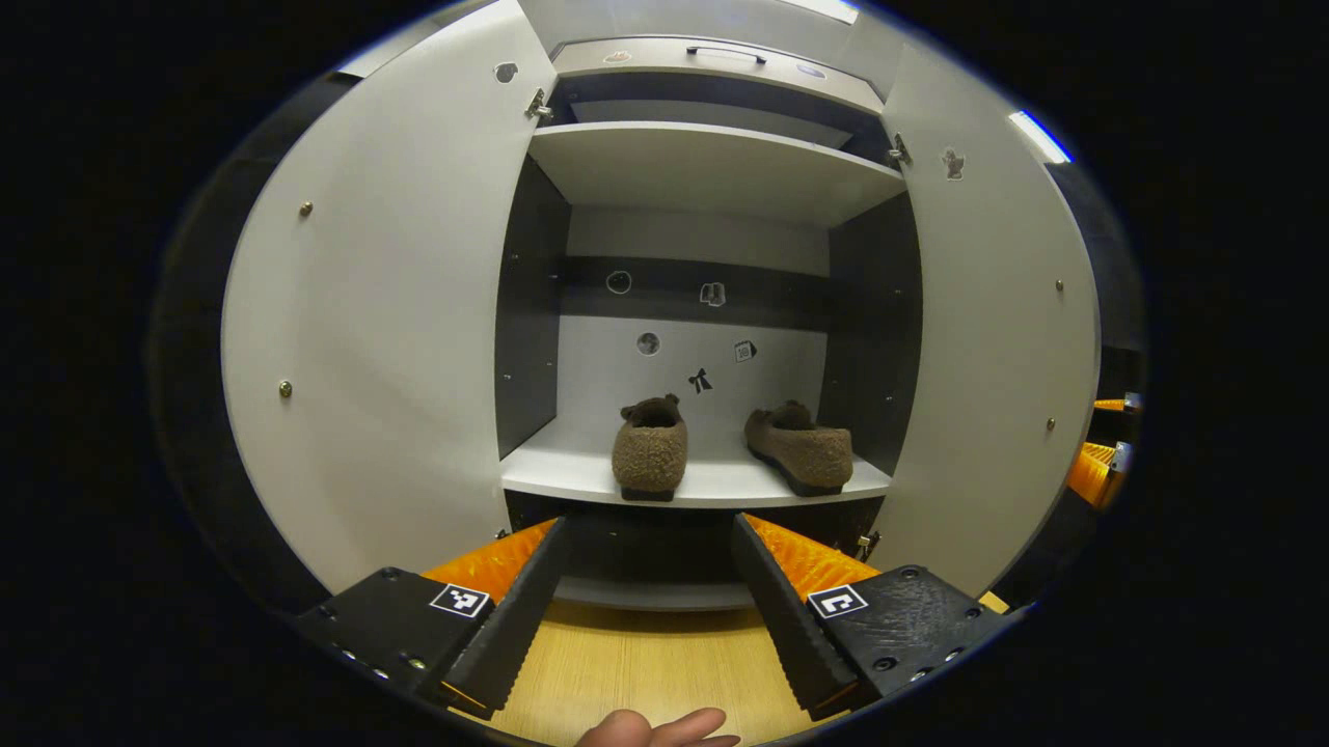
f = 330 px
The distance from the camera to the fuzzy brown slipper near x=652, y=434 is 33.2 centimetres.
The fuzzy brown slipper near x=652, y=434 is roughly 7.6 centimetres across.
